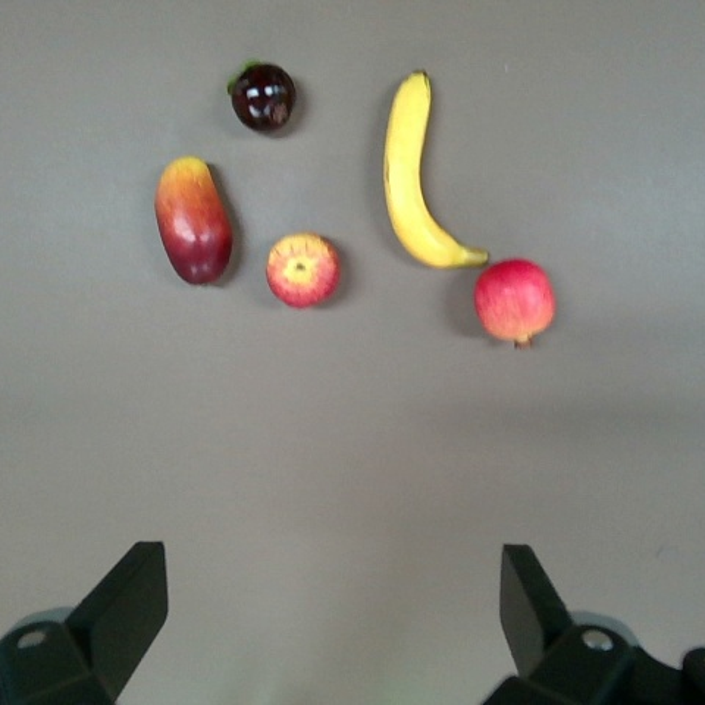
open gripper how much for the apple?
about 6.8 centimeters
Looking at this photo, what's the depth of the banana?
about 53.7 centimeters
